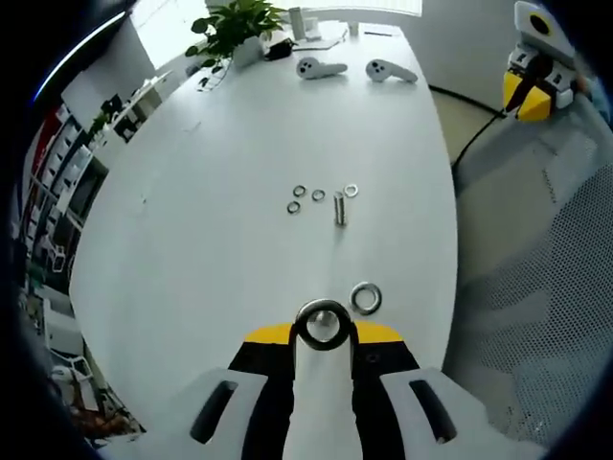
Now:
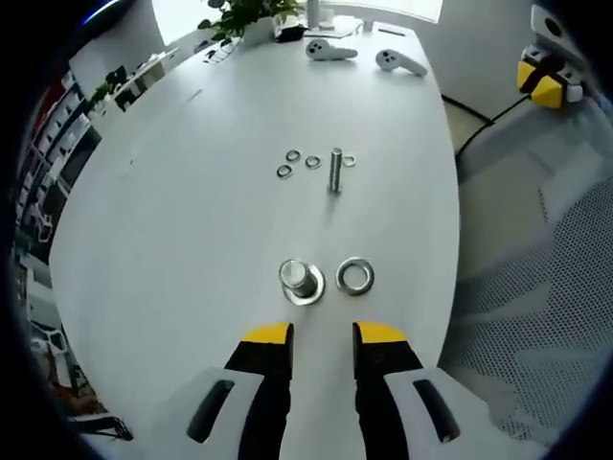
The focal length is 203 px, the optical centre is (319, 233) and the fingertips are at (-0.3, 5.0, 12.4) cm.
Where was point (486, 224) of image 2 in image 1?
[483, 234]
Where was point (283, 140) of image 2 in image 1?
[287, 171]
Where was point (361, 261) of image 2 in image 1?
[370, 285]
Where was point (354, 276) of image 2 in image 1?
[365, 298]
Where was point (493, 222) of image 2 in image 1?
[490, 231]
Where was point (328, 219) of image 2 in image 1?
[336, 250]
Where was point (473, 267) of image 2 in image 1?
[473, 274]
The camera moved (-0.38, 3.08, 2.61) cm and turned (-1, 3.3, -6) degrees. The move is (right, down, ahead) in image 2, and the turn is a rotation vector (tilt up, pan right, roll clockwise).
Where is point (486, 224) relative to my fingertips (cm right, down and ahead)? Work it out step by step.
In image 1: (483, 234)
Lens distortion: too large to triangulate
Depth by eye: about 18.9 cm
Right of the camera: about 20.8 cm
Down from the camera: about -1.1 cm
From the fingertips = (right, down, depth) - fingertips = (20.8, -1.1, 18.9) - (-0.3, 5.0, 12.4) = (21.1, -6.1, 6.5) cm
Between the fingers? no
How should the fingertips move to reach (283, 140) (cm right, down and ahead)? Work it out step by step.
In image 1: (287, 171)
Lens distortion: too large to triangulate
Depth by eye: about 25.6 cm
Right of the camera: about -4.8 cm
Down from the camera: about -12.8 cm
From the fingertips = (right, down, depth) - fingertips = (-4.8, -12.8, 25.6) - (-0.3, 5.0, 12.4) = (-4.5, -17.8, 13.2) cm
Between the fingers? no
